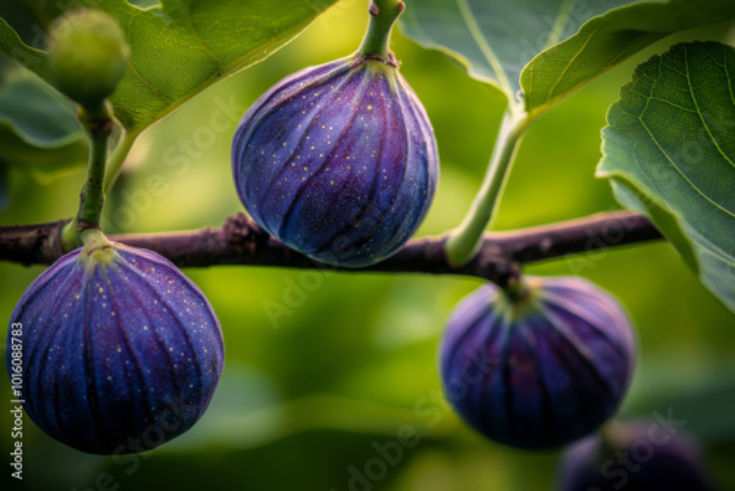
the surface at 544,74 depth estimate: 353 millimetres
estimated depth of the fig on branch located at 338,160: 313 millimetres
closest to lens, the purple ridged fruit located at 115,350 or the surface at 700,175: The purple ridged fruit located at 115,350
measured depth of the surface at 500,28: 442 millimetres
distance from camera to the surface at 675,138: 357 millimetres
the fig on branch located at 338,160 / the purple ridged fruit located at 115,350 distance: 72 millimetres
